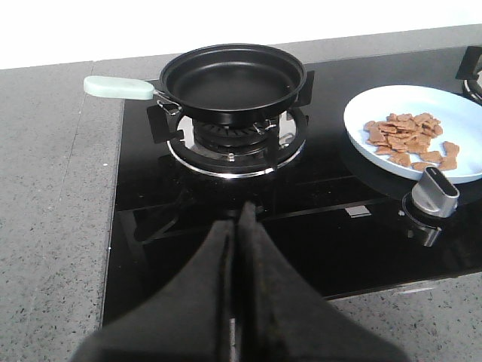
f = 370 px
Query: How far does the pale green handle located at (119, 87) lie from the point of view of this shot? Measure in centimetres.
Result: 34.6cm, roughly.
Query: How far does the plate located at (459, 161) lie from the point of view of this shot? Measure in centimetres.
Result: 41.7cm, roughly.
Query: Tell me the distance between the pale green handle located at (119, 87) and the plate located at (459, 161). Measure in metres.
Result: They're about 0.371m apart.
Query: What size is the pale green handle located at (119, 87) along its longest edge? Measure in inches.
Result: I make the pale green handle located at (119, 87) about 2.5in.
